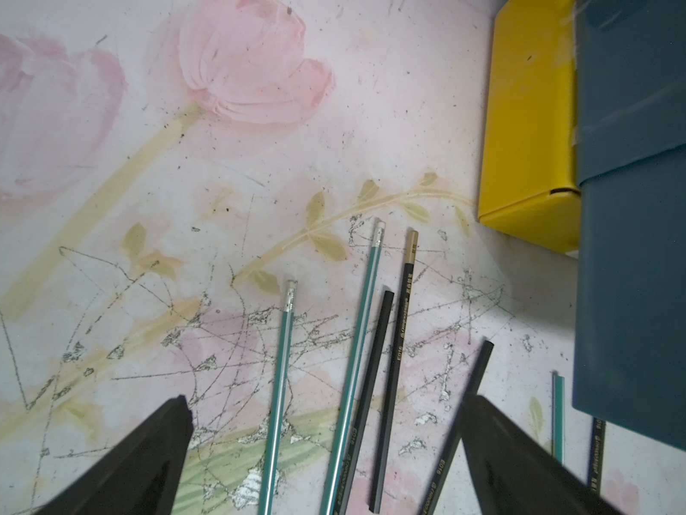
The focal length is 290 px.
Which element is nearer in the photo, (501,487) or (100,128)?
(501,487)

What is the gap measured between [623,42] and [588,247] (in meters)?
0.11

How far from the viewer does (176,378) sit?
0.536ft

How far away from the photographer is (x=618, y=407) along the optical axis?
0.14 meters

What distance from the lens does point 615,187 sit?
16.1 cm

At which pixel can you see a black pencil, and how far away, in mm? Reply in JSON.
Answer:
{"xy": [371, 377], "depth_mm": 199}

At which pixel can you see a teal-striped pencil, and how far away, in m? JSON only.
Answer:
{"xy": [359, 334], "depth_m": 0.203}

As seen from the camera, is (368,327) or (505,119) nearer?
(368,327)

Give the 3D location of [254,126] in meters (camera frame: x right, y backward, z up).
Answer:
(-0.064, -0.200, 0.087)

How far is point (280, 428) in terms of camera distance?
0.581ft

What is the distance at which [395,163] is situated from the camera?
23.6cm

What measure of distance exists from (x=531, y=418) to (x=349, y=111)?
27.3 cm

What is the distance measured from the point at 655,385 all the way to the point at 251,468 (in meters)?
0.20

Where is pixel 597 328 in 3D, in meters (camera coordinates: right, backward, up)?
(0.129, -0.156, -0.034)

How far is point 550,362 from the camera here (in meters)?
0.26

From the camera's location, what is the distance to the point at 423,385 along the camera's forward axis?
0.709 ft

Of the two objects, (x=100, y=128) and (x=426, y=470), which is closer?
(x=100, y=128)

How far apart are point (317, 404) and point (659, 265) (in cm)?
18.7

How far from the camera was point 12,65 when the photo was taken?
0.511 feet
